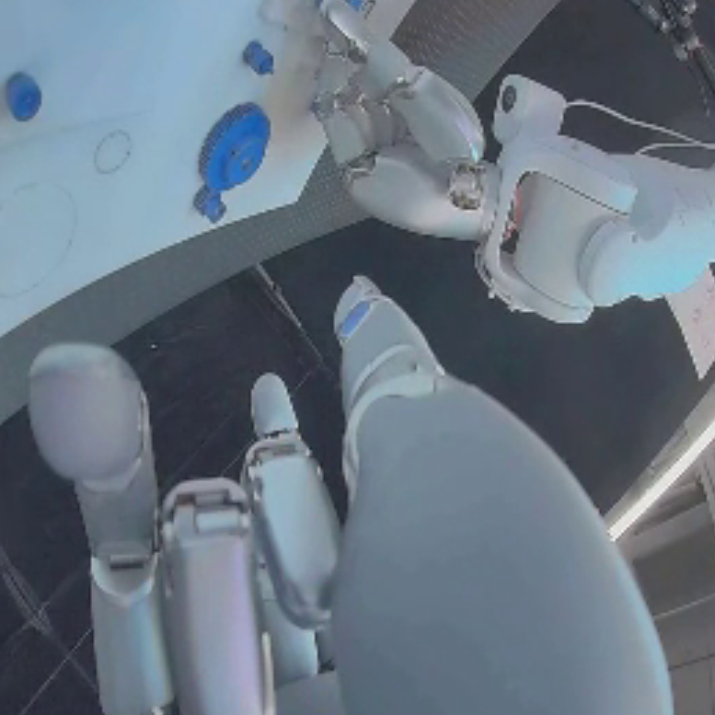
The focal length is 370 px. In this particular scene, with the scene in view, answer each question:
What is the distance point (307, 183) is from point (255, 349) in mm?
635

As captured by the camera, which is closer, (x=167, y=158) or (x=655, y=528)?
(x=167, y=158)

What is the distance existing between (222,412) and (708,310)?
1.48 metres

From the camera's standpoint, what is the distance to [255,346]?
3.362 ft

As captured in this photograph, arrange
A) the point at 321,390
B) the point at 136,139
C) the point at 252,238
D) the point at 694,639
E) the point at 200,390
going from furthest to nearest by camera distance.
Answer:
the point at 694,639
the point at 321,390
the point at 200,390
the point at 252,238
the point at 136,139

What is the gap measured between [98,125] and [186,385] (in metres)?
0.76

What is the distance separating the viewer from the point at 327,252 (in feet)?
3.79

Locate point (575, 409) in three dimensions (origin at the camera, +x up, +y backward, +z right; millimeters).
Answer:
(-110, -1031, 675)

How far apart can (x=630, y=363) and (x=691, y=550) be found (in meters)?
1.89

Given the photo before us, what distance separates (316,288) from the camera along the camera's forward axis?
3.833ft

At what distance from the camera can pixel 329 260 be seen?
1.16 m

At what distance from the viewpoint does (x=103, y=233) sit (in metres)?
0.22

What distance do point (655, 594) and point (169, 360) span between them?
2927 millimetres

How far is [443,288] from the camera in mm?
1096

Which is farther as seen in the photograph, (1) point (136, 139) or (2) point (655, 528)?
(2) point (655, 528)

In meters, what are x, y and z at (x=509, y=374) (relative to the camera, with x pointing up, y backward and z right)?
(-0.030, -1.070, 0.456)

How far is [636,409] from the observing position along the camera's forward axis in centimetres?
98.3

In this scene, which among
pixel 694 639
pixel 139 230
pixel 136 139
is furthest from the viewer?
pixel 694 639

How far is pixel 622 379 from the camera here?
98.8cm

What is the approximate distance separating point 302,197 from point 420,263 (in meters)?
0.69

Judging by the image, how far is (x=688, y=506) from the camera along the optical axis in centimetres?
179.5

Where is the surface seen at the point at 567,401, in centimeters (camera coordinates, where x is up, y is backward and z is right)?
(-9.0, -103.5, 64.5)

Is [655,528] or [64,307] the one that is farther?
[655,528]
